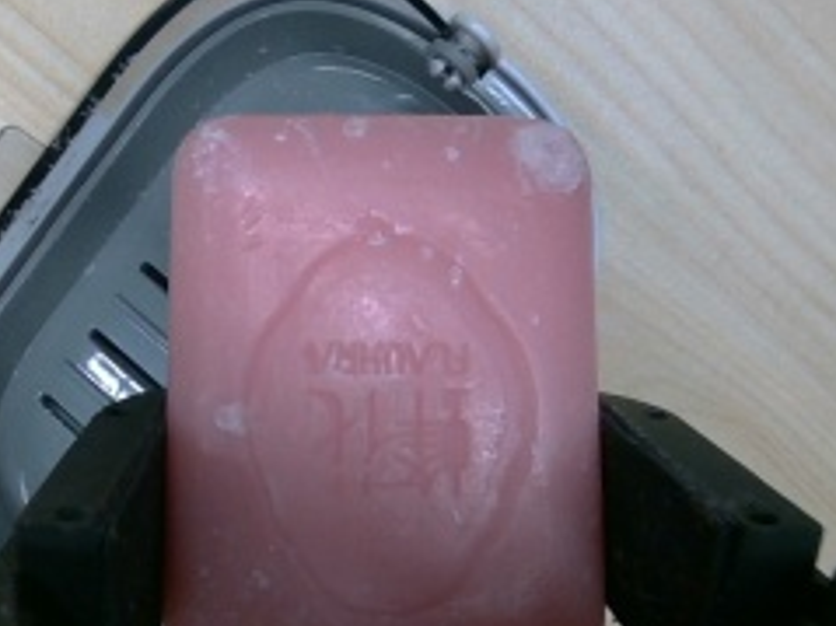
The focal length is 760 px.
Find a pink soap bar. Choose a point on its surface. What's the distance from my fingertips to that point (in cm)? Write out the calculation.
Where the fingertips would meet: pixel (370, 442), depth ≈ 11.2 cm
Pink soap bar: pixel (386, 578), depth ≈ 8.6 cm
Forward = object depth - fingertip depth = 8.6 - 11.2 = -2.6 cm
Right of the fingertips ≈ 0.0 cm
Down from the fingertips ≈ 1.4 cm
Distance = √(forward² + right² + down²) = √((-2.6)² + 0.0² + 1.4²) = 3.0 cm
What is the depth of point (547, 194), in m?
0.09
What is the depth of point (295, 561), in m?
0.09
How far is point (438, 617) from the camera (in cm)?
8.6
